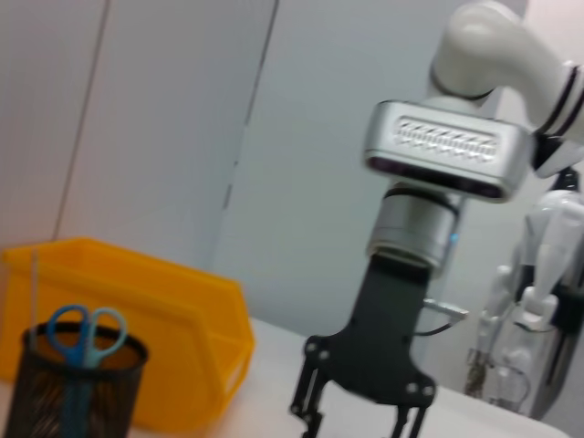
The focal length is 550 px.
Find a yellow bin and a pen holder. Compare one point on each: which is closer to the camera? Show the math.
Yellow bin: pixel (187, 312), depth ≈ 45.9 cm
Pen holder: pixel (61, 401), depth ≈ 34.0 cm
Depths: 34.0 < 45.9
Closer: pen holder
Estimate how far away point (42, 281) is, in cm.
47.6
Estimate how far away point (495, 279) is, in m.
2.274
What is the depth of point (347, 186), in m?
0.918
